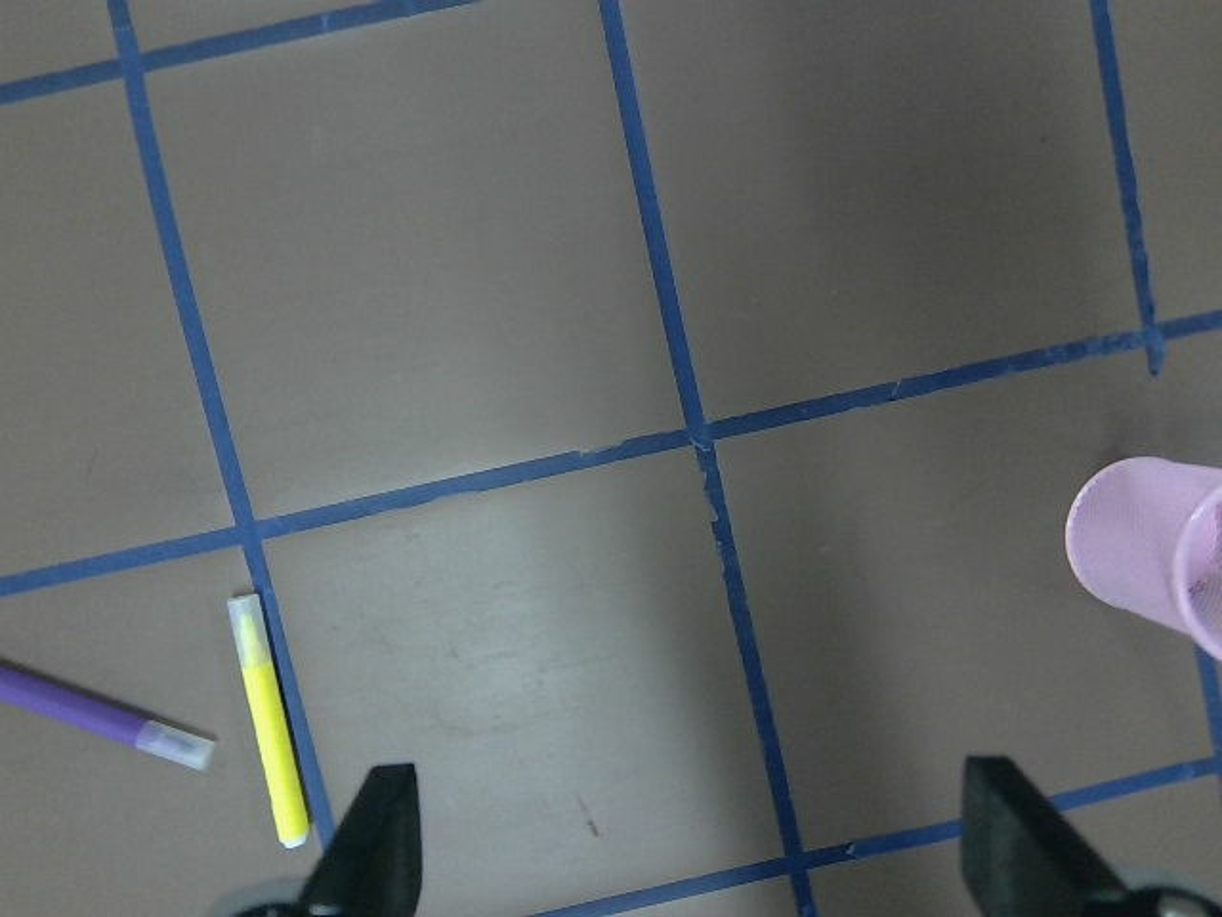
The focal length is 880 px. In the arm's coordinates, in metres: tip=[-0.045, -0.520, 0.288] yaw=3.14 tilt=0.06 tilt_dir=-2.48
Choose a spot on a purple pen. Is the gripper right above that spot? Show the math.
Purple pen: pixel (23, 688)
Where the gripper would land: (614, 535)
Offset right in the picture: about -0.294 m
Offset up in the picture: about -0.070 m
Picture right, in the arm's axes = (cos(yaw), sin(yaw)) = (cos(3.14), sin(3.14)) = (-1.000, 0.002)
Picture up, in the arm's axes = (-sin(yaw), cos(yaw)) = (-0.002, -1.000)
Move = offset right * picture right + offset up * picture up = -0.294 * (-1.000, 0.002) + (-0.070) * (-0.002, -1.000) = (0.294, 0.069) m
Target = tip + move = (-0.045, -0.520) + (0.294, 0.069) = (0.249, -0.451) m
Length of the move = sqrt(0.294^2 + 0.069^2) = 0.302 m
Lined up (within 0.02 m)? 0.302 >= 0.02, so no
